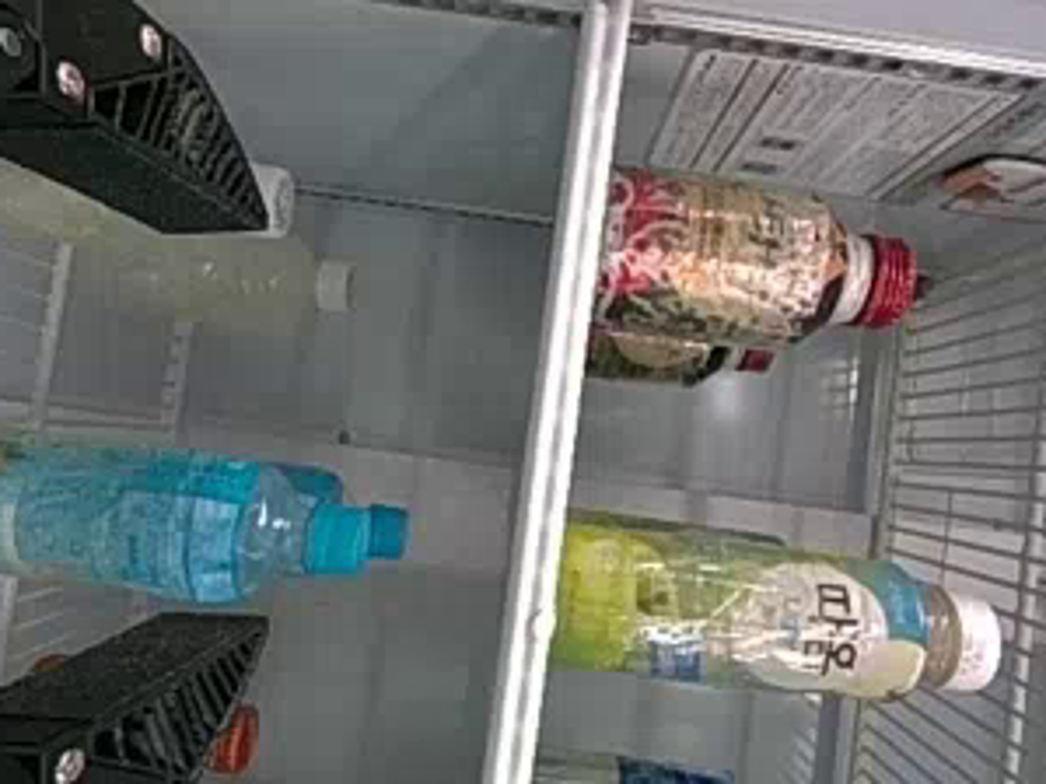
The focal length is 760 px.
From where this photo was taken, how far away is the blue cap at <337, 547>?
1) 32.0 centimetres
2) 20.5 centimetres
1) 32.0 centimetres
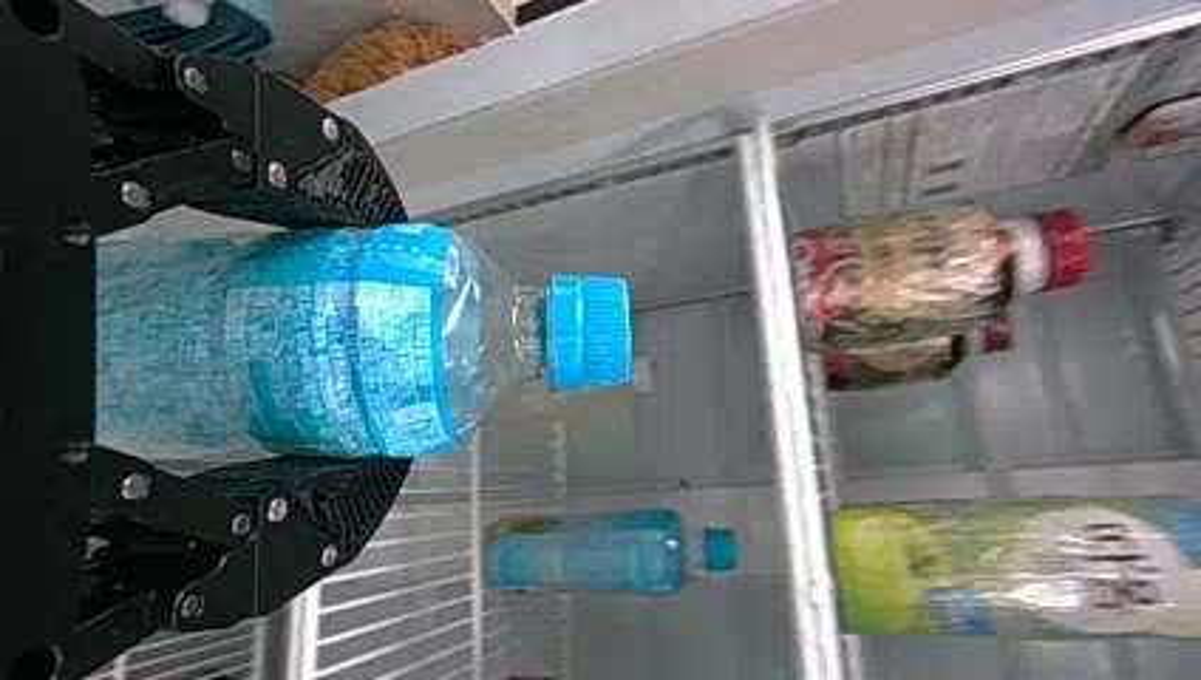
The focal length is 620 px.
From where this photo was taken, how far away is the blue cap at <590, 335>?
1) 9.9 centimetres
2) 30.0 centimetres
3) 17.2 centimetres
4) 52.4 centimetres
3) 17.2 centimetres
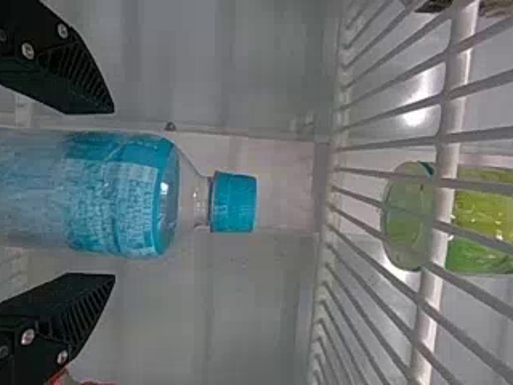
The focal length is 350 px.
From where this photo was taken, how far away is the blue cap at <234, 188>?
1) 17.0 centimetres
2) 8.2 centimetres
1) 17.0 centimetres
